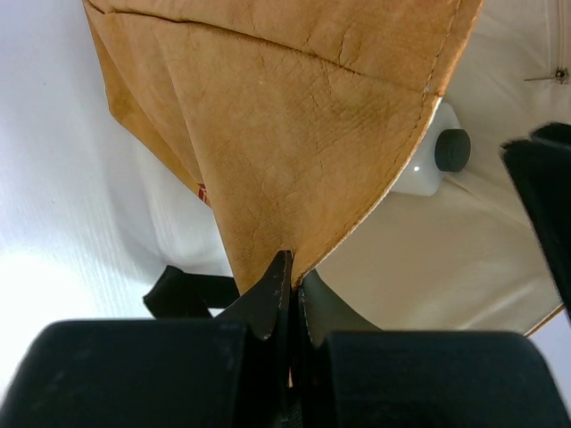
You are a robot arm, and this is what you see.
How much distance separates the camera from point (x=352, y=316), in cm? 8.5
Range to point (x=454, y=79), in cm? 27.7
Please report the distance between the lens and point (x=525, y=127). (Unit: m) 0.263
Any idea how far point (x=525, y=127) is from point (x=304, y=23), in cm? 22.6
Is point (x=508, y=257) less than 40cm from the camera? Yes.
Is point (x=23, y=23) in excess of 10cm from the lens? Yes.
